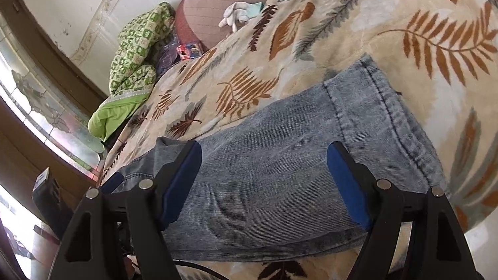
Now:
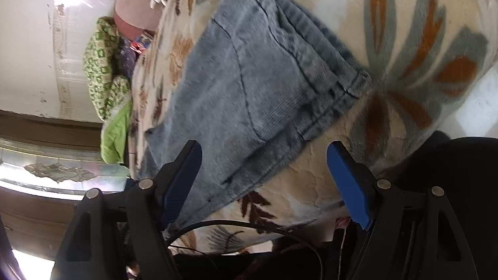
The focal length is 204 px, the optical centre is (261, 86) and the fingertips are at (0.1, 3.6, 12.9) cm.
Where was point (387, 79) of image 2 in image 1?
[456, 196]
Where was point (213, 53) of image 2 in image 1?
[305, 116]
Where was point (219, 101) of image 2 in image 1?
[312, 168]
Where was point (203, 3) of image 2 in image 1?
[308, 62]
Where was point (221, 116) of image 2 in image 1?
[311, 184]
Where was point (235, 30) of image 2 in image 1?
[345, 109]
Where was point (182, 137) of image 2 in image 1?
[220, 175]
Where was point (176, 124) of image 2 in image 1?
[220, 160]
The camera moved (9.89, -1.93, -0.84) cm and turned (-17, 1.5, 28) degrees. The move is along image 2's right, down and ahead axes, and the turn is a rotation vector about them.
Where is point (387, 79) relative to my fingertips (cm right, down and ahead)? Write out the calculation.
Same point in image 1: (456, 196)
Lens distortion: too large to triangulate
Depth by eye ~ 11.4 cm
Right of the camera ~ 8.1 cm
Down from the camera ~ -0.5 cm
From the fingertips = (right, down, depth) - fingertips = (8.1, -0.5, 11.4) - (0.1, 3.6, 12.9) = (8.0, -4.1, -1.5) cm
If I closed now, would that point be between the fingertips? no
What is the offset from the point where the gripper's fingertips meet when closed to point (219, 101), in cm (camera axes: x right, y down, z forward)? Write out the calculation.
Same point in image 1: (312, 168)
Lens distortion: small
Without the rotation = (312, 168) rotated by (17, -1.5, -28) degrees = (321, 76)
Parallax in x = 321 - 219 = 102 px
Pixels from centre = 321 - 261 = 60 px
Depth = (focal length * move right - pixels from centre * move ahead) / parallax = (204 * 9.89 - 60 * (-0.84)) / 102 = (2017.56 - (-50.4)) / 102 = 2067.96 / 102 = 20.3 cm
Right of the camera = (x - centre x) * depth / focal length = (219 - 261) * 20.3 / 204 = -4.2 cm
Down from the camera = (y - centre y) * depth / focal length = (101 - 86) * 20.3 / 204 = 1.5 cm
From the fingertips = (right, down, depth) - fingertips = (-4.2, 1.5, 20.3) - (0.1, 3.6, 12.9) = (-4.3, -2.1, 7.4) cm
If I closed now, would that point be between the fingertips? no
